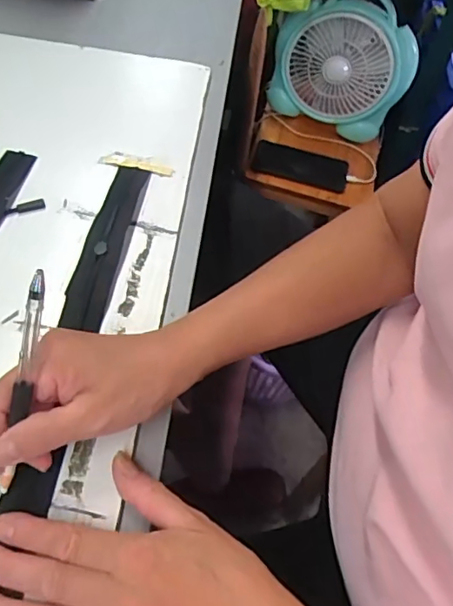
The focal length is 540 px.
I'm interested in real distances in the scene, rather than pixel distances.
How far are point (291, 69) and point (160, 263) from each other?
68.5 cm

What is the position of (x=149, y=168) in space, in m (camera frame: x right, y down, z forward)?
(-0.072, -0.127, 0.500)

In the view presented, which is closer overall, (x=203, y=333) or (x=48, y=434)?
(x=48, y=434)

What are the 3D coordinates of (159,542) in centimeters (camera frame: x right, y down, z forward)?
(-3.9, 13.2, 31.9)

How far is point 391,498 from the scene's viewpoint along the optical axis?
0.341 meters

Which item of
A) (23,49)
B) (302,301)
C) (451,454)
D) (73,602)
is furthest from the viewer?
(23,49)

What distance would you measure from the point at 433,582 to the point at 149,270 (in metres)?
0.272

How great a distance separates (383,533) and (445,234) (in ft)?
0.579

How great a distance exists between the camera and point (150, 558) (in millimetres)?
311

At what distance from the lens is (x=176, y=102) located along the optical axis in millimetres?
624

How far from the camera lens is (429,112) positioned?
101.5 cm

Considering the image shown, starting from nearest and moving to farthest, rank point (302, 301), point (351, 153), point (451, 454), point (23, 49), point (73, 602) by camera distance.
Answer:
point (451, 454), point (73, 602), point (302, 301), point (23, 49), point (351, 153)

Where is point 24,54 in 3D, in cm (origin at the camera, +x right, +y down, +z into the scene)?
(-22.2, -27.4, 55.7)

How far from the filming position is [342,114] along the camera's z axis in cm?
99.8

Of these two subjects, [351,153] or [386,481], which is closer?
[386,481]

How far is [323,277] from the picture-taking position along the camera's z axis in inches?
15.59

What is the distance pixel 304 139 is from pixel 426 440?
808 mm

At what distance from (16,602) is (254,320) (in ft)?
0.696

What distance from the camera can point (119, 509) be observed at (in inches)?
13.69

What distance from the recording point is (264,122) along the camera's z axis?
1035mm

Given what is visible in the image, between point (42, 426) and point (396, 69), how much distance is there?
881 millimetres

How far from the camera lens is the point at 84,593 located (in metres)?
0.306

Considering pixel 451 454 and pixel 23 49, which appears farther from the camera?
pixel 23 49
